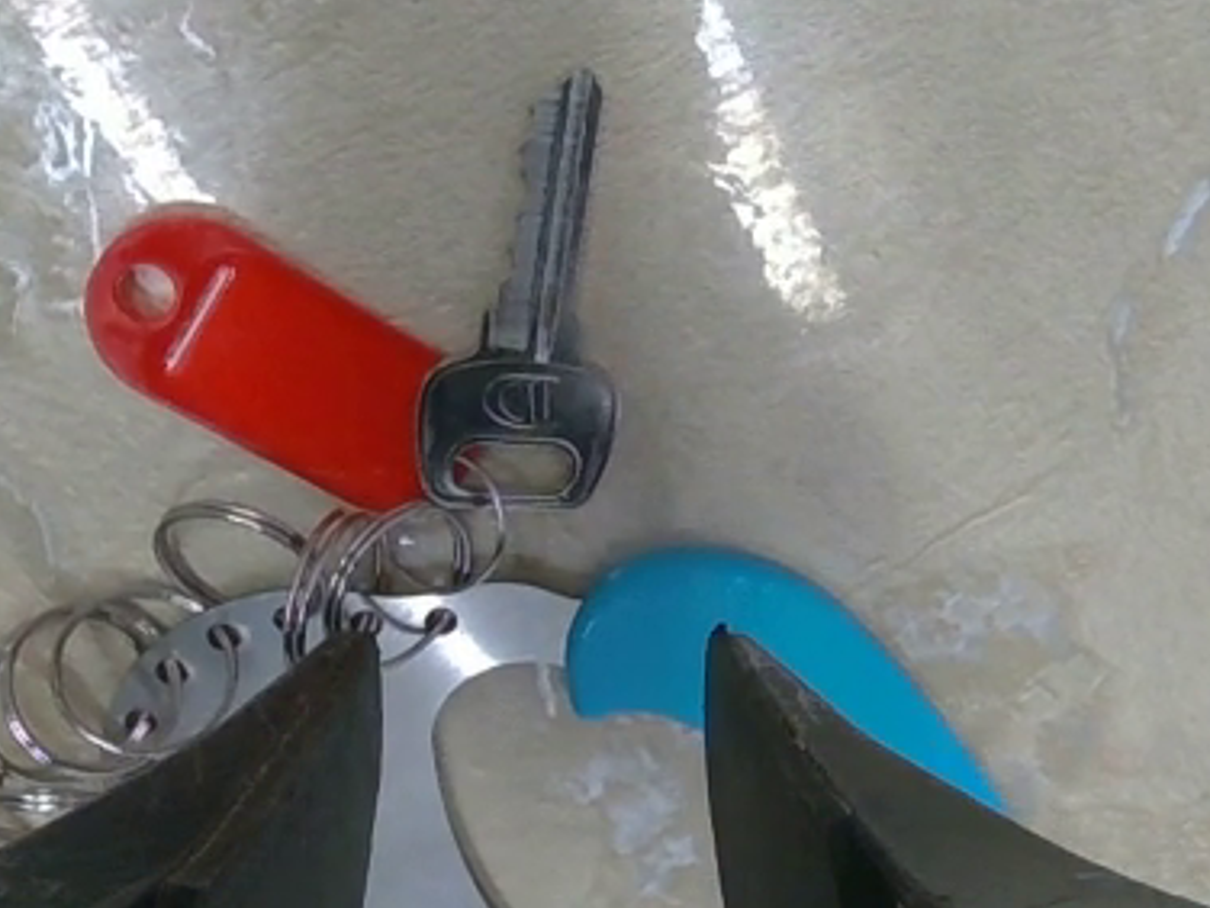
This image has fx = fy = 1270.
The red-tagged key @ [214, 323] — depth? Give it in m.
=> The red-tagged key @ [214, 323] appears at a camera distance of 0.145 m.
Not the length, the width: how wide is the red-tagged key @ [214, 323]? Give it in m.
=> A grasp on the red-tagged key @ [214, 323] requires a jaw opening of about 0.022 m.
